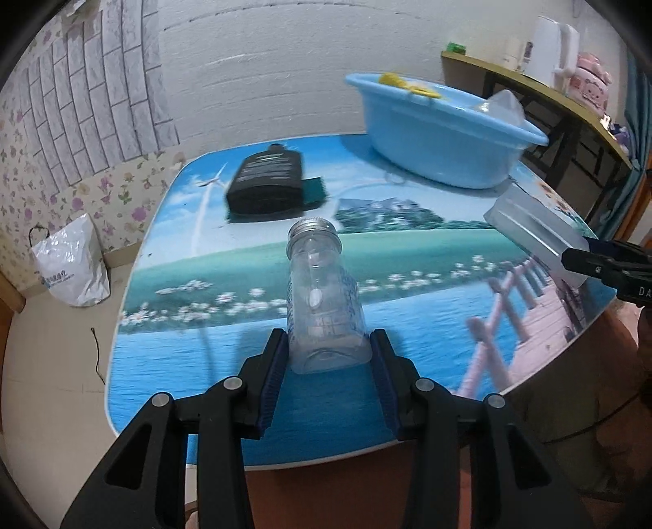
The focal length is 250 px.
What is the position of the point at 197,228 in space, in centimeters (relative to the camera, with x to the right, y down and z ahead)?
(-11.0, -3.7, 19.0)

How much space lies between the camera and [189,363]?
0.387ft

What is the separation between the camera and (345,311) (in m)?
0.11

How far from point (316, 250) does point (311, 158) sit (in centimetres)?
18.5

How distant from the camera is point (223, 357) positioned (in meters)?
0.12

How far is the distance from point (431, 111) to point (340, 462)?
245mm

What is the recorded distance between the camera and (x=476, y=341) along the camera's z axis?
0.416 ft

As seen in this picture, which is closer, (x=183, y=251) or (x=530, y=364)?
(x=530, y=364)

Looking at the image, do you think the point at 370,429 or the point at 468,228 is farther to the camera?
the point at 468,228

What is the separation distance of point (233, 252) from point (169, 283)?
0.05m

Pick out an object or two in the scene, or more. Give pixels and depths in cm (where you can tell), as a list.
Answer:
- clear glass bottle (323, 301)
- worktop (407, 293): 14.9 cm
- black bottle (269, 183): 16.9 cm

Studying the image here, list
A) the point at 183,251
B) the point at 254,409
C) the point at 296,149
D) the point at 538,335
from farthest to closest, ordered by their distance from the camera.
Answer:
1. the point at 296,149
2. the point at 183,251
3. the point at 538,335
4. the point at 254,409

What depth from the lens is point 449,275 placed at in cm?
15.9

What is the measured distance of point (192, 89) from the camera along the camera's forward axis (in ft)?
1.63

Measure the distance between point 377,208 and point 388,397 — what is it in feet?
0.53

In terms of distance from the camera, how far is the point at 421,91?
150mm

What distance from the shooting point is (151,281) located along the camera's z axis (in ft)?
0.50

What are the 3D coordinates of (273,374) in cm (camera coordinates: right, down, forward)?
(-2.0, 3.7, 8.4)
